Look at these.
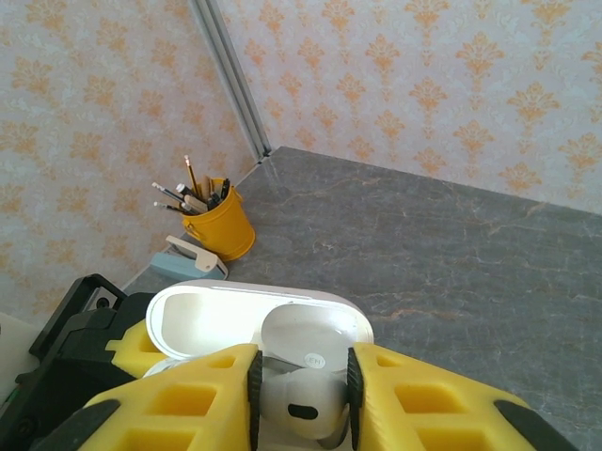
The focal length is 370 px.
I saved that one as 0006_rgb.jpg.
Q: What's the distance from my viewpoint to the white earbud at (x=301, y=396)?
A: 3.3 inches
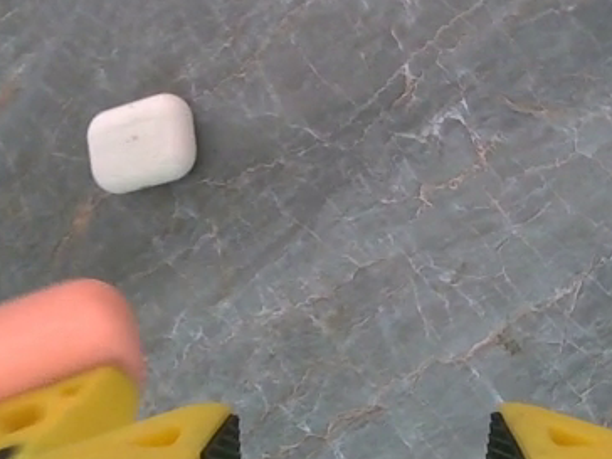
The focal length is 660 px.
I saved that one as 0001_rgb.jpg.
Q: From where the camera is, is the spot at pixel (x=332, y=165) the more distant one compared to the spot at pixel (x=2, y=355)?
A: yes
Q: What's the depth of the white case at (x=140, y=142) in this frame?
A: 13.0 inches
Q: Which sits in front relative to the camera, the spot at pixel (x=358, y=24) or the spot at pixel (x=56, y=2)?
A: the spot at pixel (x=358, y=24)
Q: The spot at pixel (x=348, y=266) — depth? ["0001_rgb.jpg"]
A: 12.0 inches
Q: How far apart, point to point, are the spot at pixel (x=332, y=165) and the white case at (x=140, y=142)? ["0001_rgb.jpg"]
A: 3.8 inches
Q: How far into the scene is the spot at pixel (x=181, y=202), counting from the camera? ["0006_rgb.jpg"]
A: 23.4 inches
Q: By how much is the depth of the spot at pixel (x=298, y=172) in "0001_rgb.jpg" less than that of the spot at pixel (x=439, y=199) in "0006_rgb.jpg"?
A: 11.9 inches
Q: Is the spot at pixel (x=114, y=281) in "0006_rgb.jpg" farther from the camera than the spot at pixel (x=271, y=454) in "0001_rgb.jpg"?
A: yes
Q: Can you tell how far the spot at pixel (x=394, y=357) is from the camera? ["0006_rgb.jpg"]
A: 3.2 inches
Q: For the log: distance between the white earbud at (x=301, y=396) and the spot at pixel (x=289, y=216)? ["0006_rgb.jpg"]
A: 24.1 inches
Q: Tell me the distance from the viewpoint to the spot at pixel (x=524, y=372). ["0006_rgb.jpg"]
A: 15.8 inches
